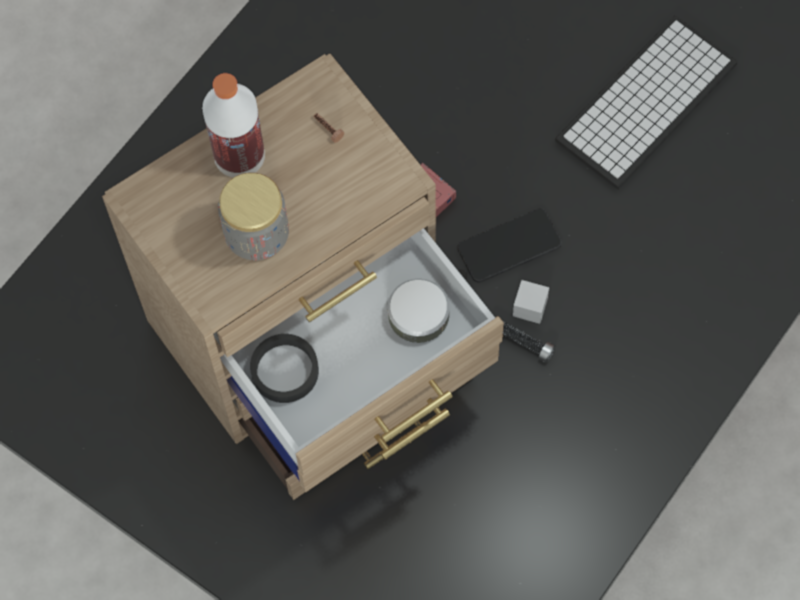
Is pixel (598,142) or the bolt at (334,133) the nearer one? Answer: The bolt at (334,133).
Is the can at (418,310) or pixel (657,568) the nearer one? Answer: The can at (418,310).
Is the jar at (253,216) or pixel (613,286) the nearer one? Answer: The jar at (253,216).
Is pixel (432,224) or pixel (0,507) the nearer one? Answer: Pixel (432,224).
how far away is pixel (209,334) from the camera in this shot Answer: 2.50 metres.
